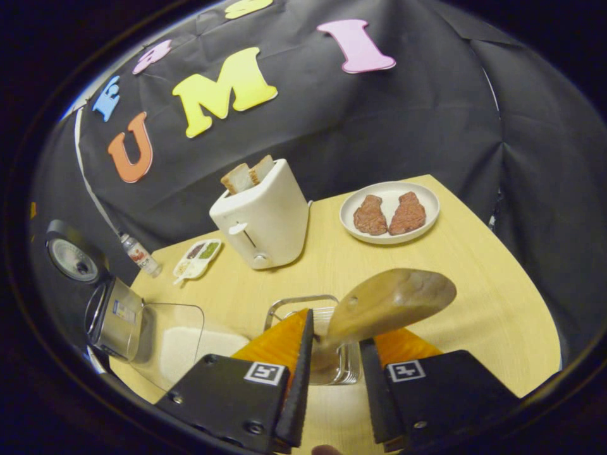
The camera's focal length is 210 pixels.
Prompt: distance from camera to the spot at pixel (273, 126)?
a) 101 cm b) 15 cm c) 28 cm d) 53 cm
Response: d

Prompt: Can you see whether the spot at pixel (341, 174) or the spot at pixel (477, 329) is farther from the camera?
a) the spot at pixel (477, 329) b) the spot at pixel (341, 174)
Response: b

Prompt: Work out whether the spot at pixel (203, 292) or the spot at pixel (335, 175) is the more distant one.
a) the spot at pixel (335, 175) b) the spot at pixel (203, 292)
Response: a

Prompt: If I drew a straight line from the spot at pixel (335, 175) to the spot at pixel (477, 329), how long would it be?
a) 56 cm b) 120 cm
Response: a

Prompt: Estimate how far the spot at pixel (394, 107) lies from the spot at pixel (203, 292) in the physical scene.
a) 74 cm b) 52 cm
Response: a

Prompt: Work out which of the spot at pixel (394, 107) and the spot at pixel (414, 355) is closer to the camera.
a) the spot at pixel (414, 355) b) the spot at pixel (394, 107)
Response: a

